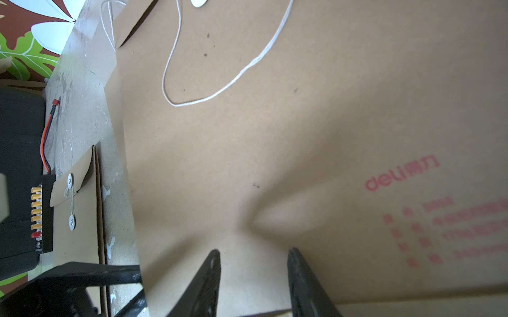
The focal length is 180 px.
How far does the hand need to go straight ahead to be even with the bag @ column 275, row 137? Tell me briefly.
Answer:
0.03 m in the pointing direction.
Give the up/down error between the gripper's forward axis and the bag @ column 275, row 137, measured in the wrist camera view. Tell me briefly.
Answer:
Shift 0.05 m up to line up.
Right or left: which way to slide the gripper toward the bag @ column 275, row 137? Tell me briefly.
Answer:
Right, judging by the image.
